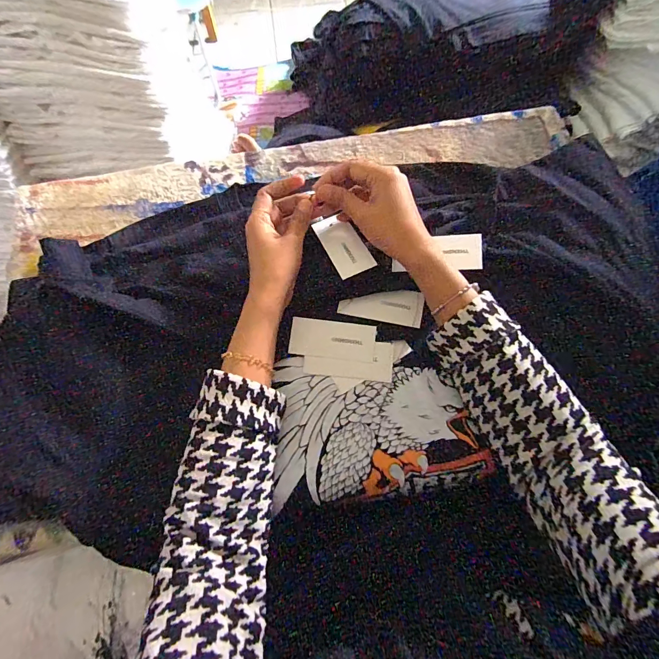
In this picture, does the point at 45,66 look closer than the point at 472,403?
No

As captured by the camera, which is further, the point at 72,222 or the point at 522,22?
the point at 522,22

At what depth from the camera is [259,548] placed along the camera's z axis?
31.8cm

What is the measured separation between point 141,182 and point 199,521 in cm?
42.0

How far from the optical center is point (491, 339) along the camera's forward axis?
0.32 meters

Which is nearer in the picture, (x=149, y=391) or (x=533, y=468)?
(x=533, y=468)

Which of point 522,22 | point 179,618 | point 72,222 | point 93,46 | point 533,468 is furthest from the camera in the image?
point 522,22

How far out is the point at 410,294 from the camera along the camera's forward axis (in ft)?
1.32

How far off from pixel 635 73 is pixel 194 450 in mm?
1157

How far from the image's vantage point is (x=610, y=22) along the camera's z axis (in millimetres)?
852

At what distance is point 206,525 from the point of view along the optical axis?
290 mm

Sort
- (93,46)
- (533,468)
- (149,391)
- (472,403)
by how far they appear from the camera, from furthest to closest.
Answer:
(93,46), (149,391), (472,403), (533,468)

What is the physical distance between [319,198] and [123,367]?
0.28 meters

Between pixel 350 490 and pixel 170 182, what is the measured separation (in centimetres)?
43.5

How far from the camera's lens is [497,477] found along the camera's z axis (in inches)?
13.98

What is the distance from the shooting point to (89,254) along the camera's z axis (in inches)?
16.06

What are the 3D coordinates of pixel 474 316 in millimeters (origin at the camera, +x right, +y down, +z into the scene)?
(127, -11, 324)

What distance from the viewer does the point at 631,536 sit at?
0.754 ft

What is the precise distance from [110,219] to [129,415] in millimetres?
250

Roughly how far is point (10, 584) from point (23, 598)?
0.095 ft

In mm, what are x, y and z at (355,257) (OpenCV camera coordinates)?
(27, -77, 392)

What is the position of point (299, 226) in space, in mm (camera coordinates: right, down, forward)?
(-31, -106, 383)

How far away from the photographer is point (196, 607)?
0.822 ft
